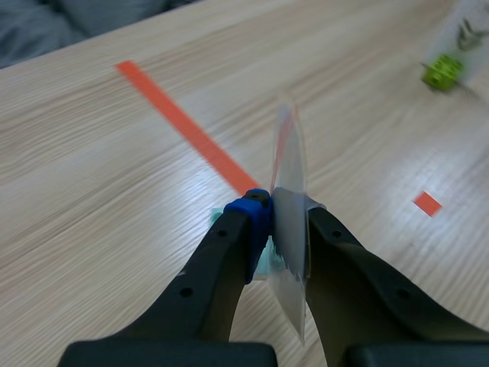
What's the actual width across the small green holder, in m? I'd put it at 0.034 m.
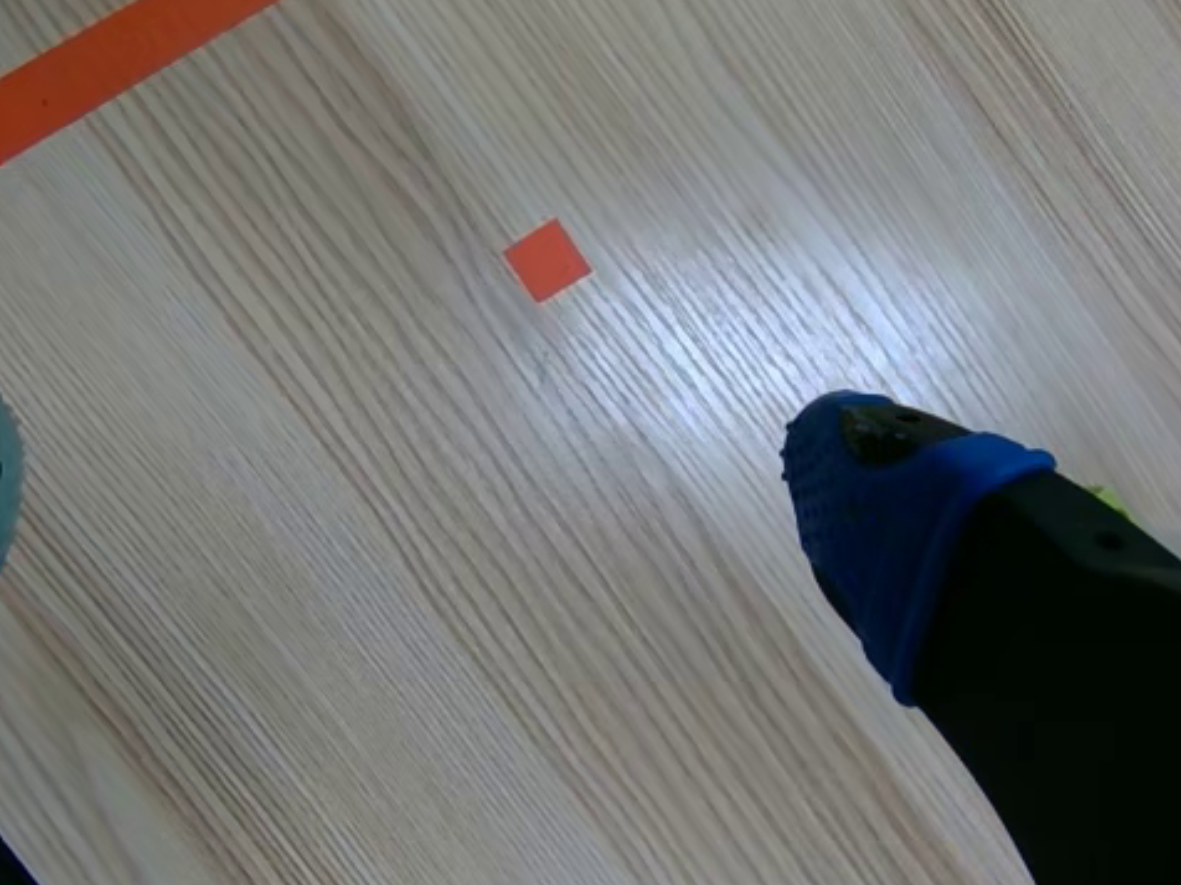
What's the actual width across the small orange square, in m? I'd put it at 0.021 m.
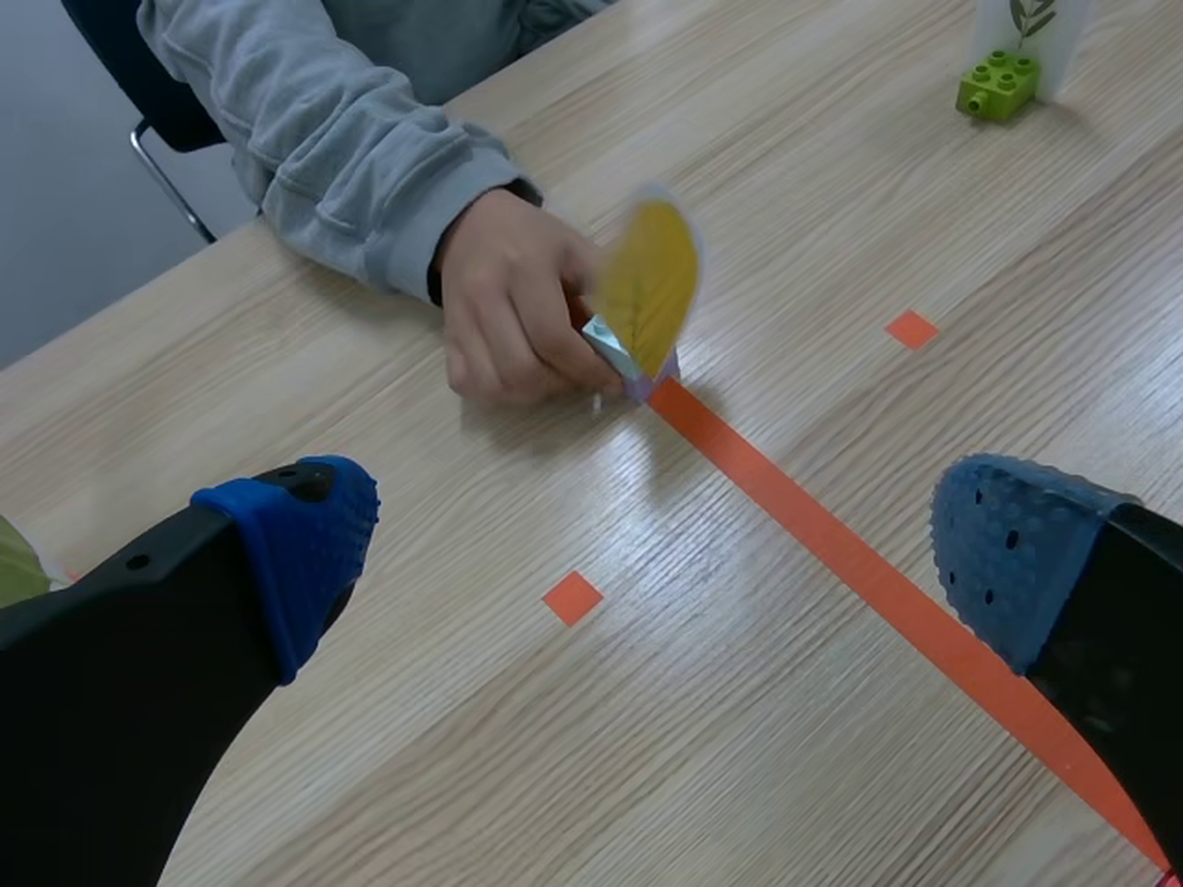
What's the actual width across the green brick, in m? I'd put it at 0.043 m.
